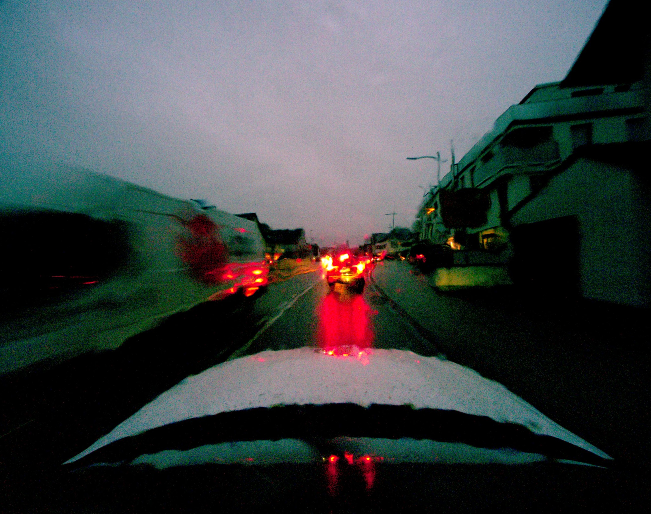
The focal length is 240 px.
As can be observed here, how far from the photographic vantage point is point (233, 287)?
17.3 feet

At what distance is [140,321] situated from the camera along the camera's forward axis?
9.33ft

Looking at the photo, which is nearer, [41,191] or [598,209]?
[41,191]

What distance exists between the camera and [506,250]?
9416mm

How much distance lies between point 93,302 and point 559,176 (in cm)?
1043

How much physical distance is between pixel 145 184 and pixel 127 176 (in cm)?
21

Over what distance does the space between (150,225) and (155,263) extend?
20.0 inches

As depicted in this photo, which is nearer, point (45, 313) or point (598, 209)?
point (45, 313)

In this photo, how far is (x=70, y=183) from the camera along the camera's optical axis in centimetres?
306

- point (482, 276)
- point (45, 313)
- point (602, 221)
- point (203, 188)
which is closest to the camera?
point (45, 313)

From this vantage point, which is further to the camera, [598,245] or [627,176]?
[598,245]

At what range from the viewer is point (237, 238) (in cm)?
582

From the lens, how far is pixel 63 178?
2935mm

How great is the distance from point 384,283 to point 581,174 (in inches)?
328

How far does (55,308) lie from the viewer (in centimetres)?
201

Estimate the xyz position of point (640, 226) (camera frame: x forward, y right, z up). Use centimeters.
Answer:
(526, 669, 62)

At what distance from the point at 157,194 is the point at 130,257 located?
100 cm

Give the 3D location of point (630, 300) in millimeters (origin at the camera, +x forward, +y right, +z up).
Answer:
(5402, 6656, -989)

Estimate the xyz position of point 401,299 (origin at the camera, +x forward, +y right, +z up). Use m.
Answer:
(8.46, 2.47, -1.51)

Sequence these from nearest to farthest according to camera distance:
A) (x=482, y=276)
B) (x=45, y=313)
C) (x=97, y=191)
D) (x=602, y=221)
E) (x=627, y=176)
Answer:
1. (x=45, y=313)
2. (x=97, y=191)
3. (x=627, y=176)
4. (x=602, y=221)
5. (x=482, y=276)

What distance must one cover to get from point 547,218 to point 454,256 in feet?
32.5

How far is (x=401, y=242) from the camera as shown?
41690 millimetres

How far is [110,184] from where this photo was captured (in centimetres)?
310
